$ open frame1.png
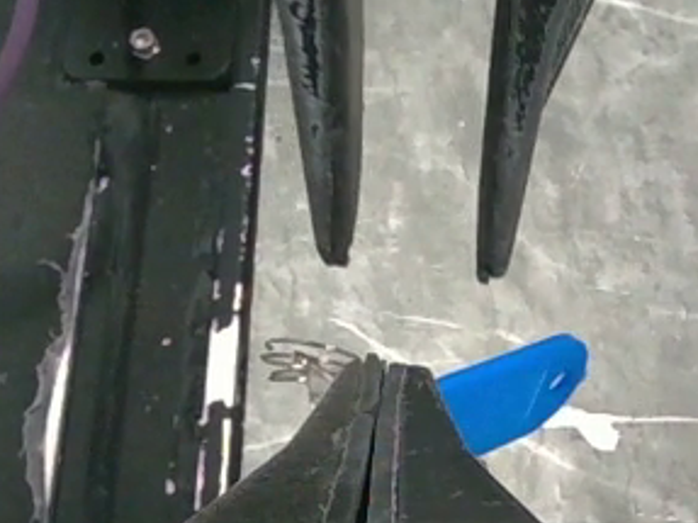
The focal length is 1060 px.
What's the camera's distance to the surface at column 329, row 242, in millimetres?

~164 millimetres.

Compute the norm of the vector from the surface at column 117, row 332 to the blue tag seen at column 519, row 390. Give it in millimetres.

~253 millimetres.

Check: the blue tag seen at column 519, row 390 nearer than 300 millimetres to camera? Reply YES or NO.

YES.

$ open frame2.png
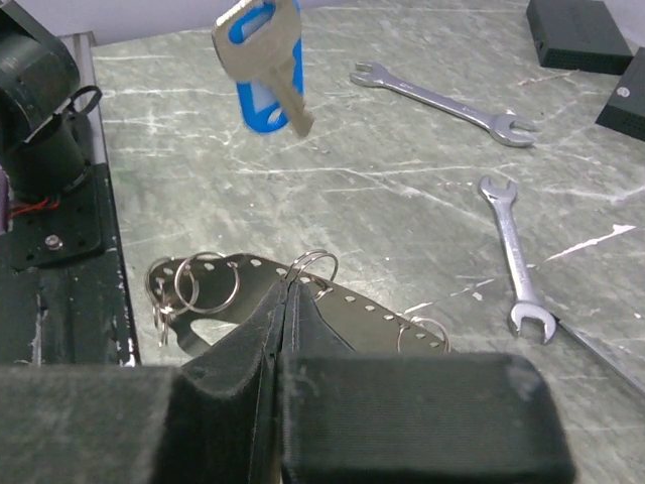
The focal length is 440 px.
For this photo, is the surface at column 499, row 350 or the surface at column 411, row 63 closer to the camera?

The surface at column 499, row 350.

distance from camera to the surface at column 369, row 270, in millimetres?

~360 millimetres.

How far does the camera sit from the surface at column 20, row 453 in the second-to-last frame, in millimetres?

~383 millimetres.

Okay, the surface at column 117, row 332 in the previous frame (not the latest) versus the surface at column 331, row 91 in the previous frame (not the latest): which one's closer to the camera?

The surface at column 331, row 91 in the previous frame (not the latest).

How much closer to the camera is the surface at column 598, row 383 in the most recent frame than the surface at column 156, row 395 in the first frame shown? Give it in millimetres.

84 millimetres.

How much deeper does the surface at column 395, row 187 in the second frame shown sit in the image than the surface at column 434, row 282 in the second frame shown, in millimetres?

~66 millimetres.

